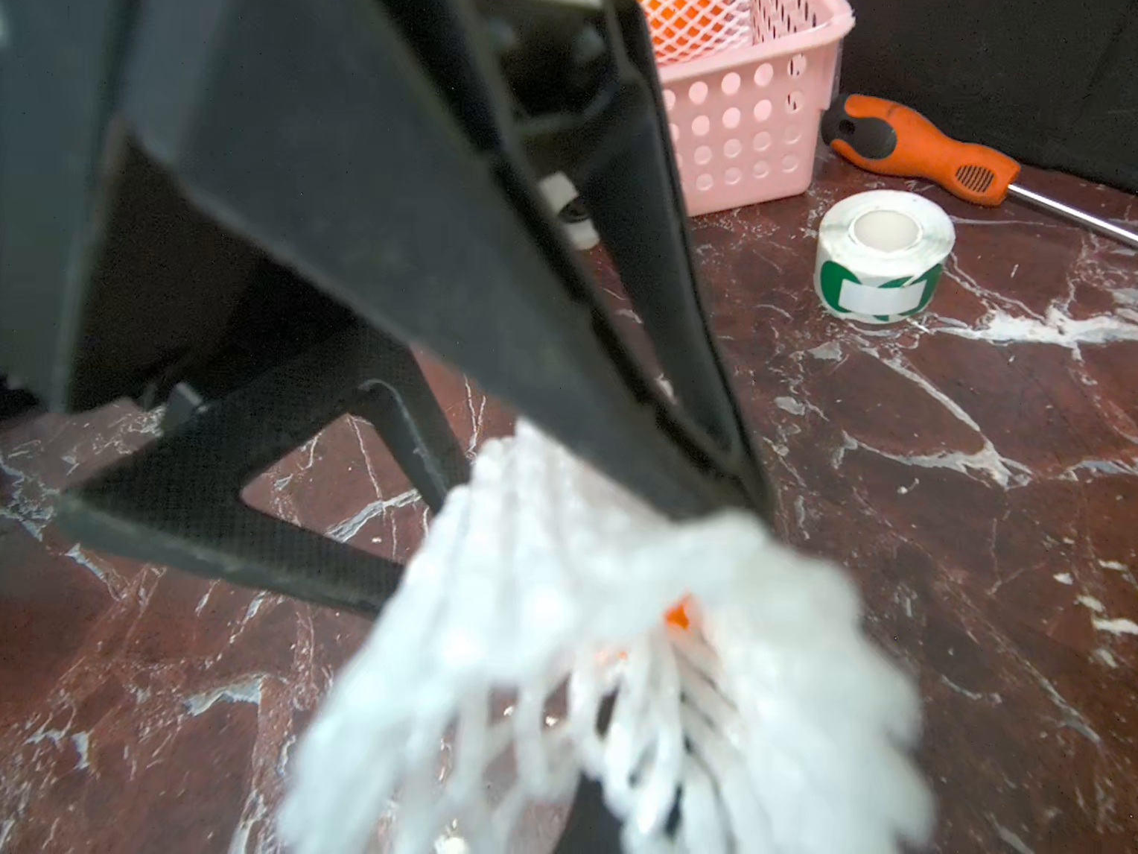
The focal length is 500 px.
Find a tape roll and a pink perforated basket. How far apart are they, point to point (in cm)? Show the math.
Tape roll: at (886, 234), depth ≈ 22.3 cm
Pink perforated basket: at (747, 95), depth ≈ 23.0 cm
Offset across the image ≈ 8.6 cm
Depth offset = 23.0 - 22.3 = 0.7 cm
Total distance = √(offset across the image² + depth offset²) = √(8.6² + 0.7²) = 8.6 cm
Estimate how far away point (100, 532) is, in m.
0.078
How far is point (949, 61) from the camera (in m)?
0.258
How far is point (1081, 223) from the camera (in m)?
0.231
